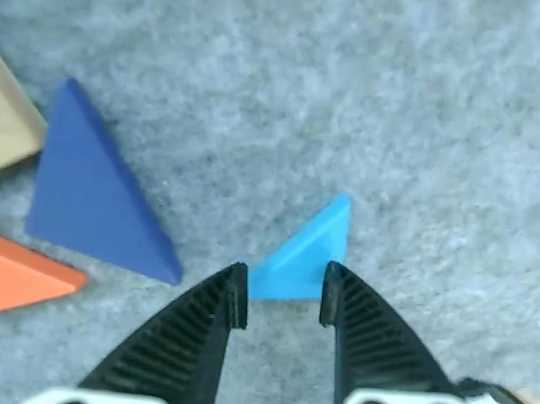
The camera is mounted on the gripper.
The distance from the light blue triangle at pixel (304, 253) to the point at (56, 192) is 7.2 centimeters.
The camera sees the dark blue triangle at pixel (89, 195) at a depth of 11.1 centimeters.
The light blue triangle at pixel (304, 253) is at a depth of 12.5 centimeters.
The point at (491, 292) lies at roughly 13.9 centimeters from the camera.
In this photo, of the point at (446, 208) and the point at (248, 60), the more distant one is the point at (446, 208).
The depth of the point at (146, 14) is 9.9 centimeters.
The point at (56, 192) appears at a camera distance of 11.1 centimeters.
